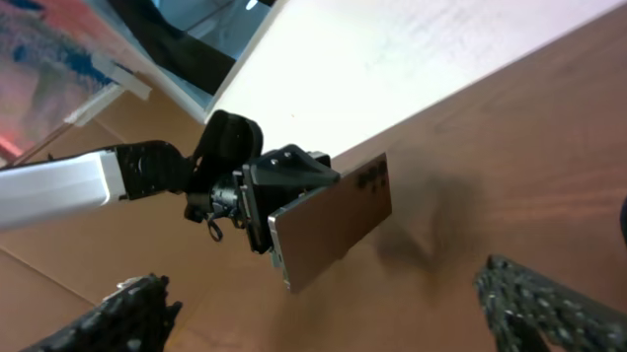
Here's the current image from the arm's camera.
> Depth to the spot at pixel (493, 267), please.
8.5cm or so.
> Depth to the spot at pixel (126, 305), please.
7.4cm or so.
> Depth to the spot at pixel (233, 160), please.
38.1cm or so.
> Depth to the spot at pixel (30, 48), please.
79.2cm or so.
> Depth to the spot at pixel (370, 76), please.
65.2cm or so.
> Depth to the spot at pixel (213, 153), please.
37.7cm or so.
